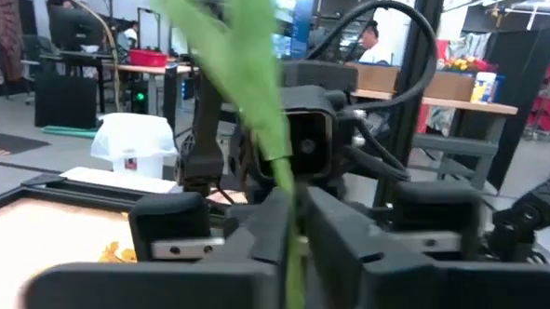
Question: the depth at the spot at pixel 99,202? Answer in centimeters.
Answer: 61.7 centimeters

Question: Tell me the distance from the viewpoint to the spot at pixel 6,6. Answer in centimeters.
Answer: 464.1 centimeters

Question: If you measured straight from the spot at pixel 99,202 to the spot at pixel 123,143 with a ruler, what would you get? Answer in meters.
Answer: 1.794 meters

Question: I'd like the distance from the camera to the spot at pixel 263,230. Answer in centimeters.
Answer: 7.3 centimeters

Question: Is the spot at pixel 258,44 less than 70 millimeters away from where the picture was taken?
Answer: no

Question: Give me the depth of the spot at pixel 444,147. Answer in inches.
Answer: 93.0 inches

